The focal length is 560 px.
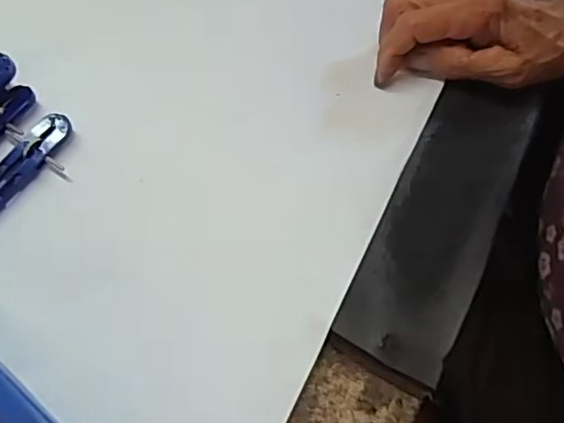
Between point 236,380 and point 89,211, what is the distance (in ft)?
0.395

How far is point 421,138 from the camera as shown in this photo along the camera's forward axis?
0.339 meters

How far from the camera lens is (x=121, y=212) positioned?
0.317 metres

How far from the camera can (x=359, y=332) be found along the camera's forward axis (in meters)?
0.293

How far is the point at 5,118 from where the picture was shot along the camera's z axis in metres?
0.322

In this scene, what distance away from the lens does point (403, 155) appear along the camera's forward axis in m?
0.333

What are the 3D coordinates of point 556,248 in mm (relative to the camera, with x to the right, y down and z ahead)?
(150, 16, 356)

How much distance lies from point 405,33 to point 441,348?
17.1 cm

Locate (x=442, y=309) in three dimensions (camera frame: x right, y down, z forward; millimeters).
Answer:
(73, 43, 301)

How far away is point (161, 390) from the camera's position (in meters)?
0.278

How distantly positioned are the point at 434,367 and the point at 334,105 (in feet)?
0.515

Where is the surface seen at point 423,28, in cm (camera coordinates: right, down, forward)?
(8.1, -10.9, 33.2)

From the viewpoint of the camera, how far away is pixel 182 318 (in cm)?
29.3

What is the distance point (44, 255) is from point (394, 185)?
19.5 centimetres

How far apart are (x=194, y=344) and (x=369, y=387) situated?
85 mm

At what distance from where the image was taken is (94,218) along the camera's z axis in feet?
1.030

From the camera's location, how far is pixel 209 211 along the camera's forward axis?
0.326m
